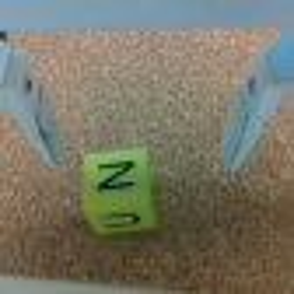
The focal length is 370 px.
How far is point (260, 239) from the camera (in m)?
0.198
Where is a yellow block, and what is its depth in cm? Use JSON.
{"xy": [120, 190], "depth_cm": 19.0}
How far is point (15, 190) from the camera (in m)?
0.239
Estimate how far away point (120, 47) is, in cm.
29.8
